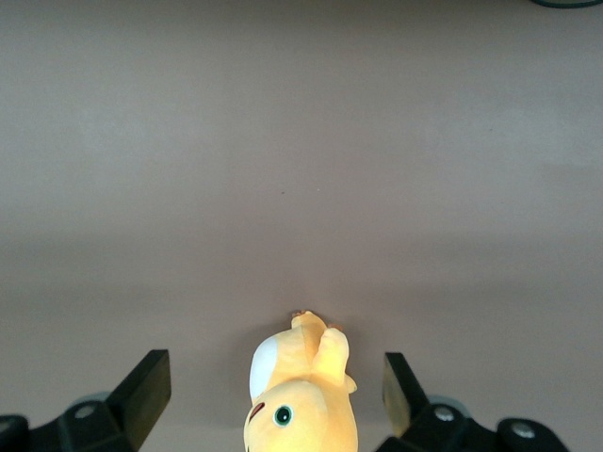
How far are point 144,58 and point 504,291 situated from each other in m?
0.601

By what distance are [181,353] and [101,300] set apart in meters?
0.141

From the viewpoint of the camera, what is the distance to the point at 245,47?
50.6cm

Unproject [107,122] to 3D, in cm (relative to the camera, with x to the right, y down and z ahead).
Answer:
(-27.8, -14.0, 52.4)

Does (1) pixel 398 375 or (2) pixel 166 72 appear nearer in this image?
(1) pixel 398 375

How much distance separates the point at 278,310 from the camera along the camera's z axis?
21.55 inches

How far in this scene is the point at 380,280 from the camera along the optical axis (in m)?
0.541

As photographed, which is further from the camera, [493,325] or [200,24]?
[493,325]

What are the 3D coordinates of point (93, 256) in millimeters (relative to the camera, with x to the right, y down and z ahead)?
(-311, 49, 548)

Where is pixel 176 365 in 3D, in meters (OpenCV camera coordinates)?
(-0.204, 0.223, 0.586)

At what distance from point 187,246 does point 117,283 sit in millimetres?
120

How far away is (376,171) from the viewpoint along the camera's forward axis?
1.716ft

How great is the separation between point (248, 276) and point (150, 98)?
0.283m

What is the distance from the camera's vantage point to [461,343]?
0.554 metres

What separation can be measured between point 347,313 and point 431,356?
0.469 feet

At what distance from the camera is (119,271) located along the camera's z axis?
549 millimetres

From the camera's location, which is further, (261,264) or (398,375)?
(261,264)

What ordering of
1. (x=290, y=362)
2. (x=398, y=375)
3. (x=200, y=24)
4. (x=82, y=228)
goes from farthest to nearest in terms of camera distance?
(x=82, y=228) → (x=200, y=24) → (x=290, y=362) → (x=398, y=375)

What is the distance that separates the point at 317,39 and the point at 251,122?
0.467 ft

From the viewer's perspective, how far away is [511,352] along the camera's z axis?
0.558 meters

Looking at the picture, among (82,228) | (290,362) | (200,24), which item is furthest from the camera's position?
(82,228)

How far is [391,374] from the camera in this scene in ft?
0.420

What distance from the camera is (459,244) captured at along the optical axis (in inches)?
21.02
